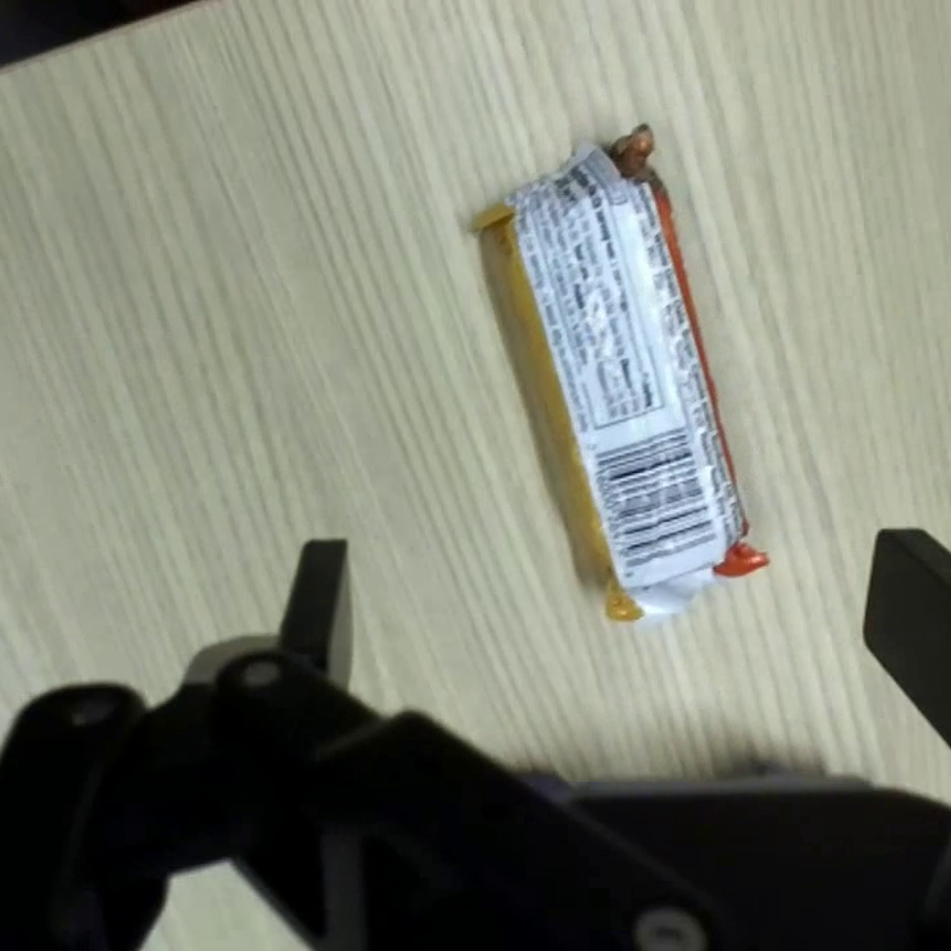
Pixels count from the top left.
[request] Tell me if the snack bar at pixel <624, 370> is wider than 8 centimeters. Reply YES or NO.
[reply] NO
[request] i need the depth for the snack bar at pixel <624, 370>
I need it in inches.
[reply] It's roughly 9.4 inches from the lens.
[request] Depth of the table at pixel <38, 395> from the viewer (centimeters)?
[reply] The camera is 25.1 centimeters from the table at pixel <38, 395>.
